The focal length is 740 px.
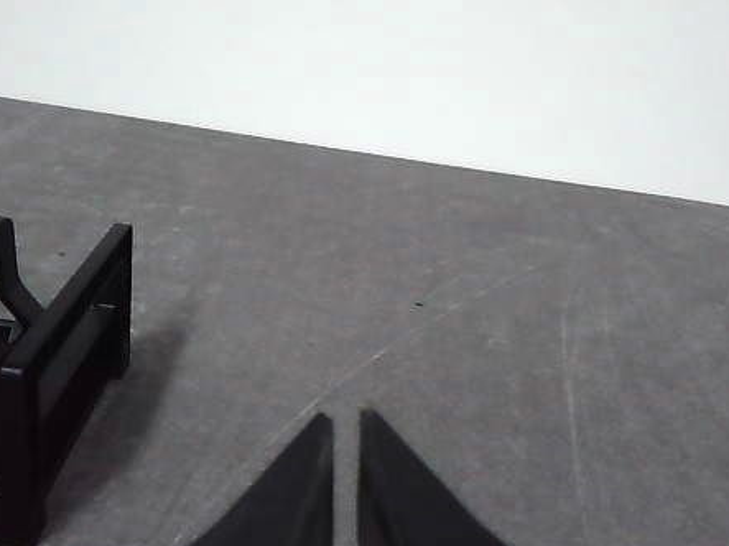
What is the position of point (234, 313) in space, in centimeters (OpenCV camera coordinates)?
(-7.5, 2.3, 42.9)

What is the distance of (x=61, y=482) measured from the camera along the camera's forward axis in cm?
29.5

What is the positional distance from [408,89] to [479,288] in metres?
0.264

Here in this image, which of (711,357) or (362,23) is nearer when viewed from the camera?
(711,357)

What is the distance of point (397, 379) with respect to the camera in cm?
39.8

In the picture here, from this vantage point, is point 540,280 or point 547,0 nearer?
point 540,280

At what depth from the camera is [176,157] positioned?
2.099 feet

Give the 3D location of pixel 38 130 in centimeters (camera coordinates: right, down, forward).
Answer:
(-28.4, -12.4, 63.9)

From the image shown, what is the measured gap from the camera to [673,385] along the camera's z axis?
439mm

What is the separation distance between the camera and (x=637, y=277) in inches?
22.38

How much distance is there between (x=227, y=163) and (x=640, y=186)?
0.397 m

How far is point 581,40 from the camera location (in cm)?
67.1

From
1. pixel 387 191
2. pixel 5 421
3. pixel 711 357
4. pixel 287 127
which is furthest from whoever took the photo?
pixel 287 127

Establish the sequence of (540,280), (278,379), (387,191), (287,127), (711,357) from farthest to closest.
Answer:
(287,127) > (387,191) > (540,280) > (711,357) > (278,379)

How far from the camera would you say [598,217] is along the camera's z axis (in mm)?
673

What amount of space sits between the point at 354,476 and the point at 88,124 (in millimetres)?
488

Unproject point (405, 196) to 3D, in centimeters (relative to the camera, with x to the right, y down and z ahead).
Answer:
(3.6, -6.7, 64.3)

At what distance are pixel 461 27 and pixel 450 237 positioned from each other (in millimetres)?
215

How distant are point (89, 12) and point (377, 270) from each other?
1.272 feet

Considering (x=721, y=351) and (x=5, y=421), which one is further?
(x=721, y=351)

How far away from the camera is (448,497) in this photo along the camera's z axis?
3.63 inches

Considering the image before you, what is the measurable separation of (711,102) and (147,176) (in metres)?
0.509

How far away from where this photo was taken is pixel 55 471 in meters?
0.291
